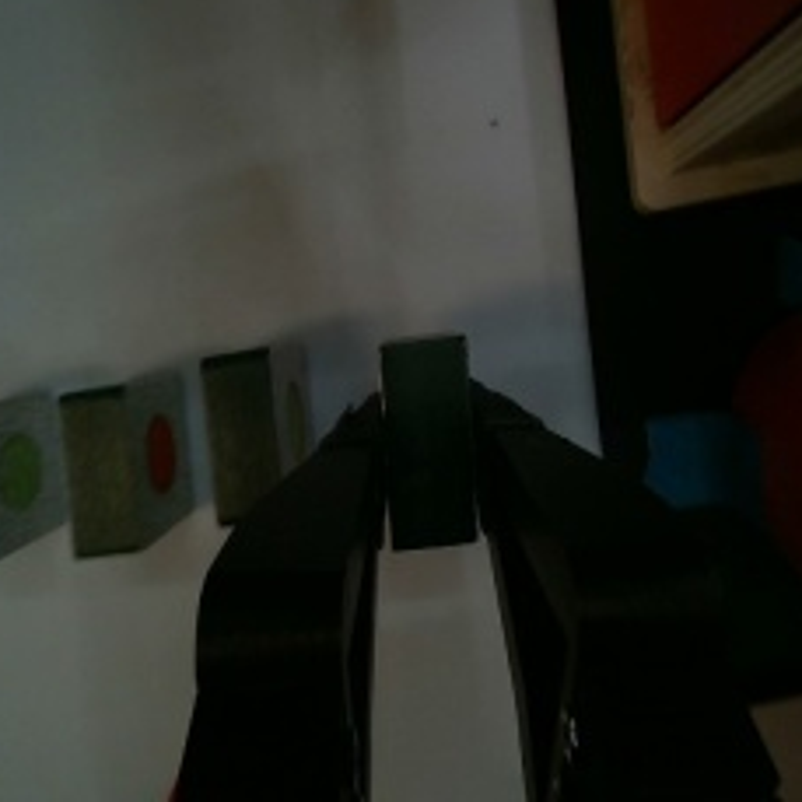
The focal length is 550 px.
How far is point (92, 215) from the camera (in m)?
0.193
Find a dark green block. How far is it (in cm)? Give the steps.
Pixel: (429, 425)
Endpoints: (385, 444), (469, 441)
Size in the image = √((469 − 385)² + (444 − 441)²) = 84 px
Physical size ≈ 1.8 cm
Distance from the camera = focal length × physical size ÷ size in the image = 550 × 1.8 ÷ 84 = 11.8 cm
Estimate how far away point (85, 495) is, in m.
0.157
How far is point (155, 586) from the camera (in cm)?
19.2
